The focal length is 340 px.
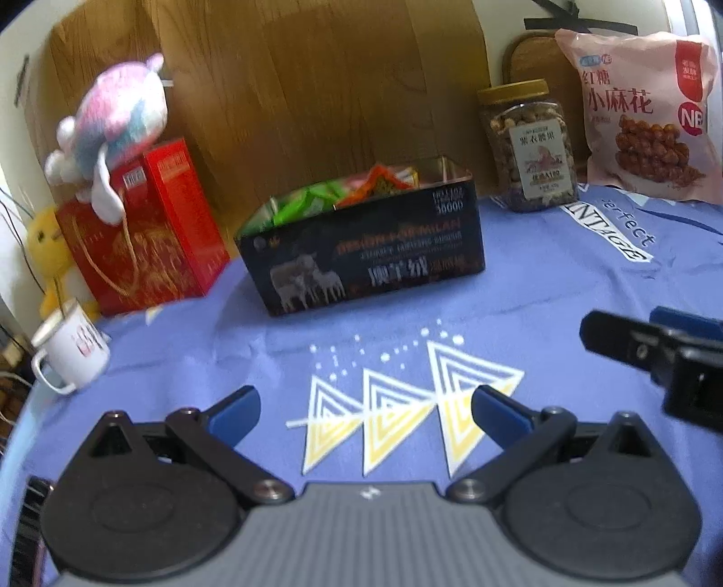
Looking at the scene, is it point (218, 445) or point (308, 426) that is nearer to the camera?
point (218, 445)

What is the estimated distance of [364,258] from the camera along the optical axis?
27.1cm

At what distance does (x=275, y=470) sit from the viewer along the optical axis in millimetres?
177

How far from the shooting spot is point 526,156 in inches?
12.54

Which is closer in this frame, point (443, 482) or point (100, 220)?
point (443, 482)

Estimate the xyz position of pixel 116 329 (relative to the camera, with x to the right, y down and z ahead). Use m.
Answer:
(-0.346, 0.026, 0.364)

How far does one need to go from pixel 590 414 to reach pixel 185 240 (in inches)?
16.65

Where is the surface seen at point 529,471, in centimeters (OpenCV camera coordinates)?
(3.7, 3.7, 6.5)

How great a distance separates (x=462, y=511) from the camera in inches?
2.10

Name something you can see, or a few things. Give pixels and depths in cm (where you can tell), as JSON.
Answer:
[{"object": "plush toy", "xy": [120, 122], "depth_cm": 24.2}, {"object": "blue printed cloth", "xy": [565, 280], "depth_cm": 23.4}, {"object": "dark tin box", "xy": [366, 267], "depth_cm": 27.5}, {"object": "red gift box", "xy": [145, 235], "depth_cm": 33.4}, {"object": "white mug", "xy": [75, 352]}]

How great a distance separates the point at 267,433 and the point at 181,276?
10.60 inches

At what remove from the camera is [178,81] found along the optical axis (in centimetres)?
32.4

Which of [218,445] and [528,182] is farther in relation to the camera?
[528,182]

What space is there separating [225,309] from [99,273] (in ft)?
0.738

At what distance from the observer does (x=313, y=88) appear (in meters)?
0.352

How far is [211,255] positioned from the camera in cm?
41.1

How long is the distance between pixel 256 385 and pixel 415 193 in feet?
0.605

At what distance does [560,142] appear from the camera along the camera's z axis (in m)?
0.301
